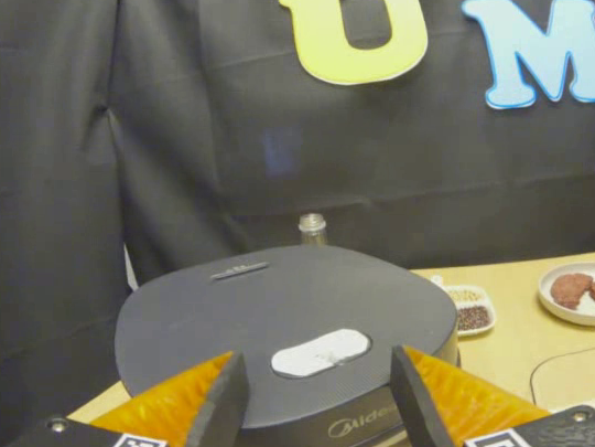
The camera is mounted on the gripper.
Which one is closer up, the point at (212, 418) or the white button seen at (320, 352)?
The point at (212, 418)
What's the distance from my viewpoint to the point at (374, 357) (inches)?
Roughly 6.8 in
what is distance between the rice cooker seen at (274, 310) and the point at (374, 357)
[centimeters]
Roughly 8.8 cm
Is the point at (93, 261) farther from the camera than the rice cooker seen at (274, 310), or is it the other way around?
The point at (93, 261)
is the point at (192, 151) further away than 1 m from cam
No
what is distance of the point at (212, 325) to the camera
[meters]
Roughly 0.228 m
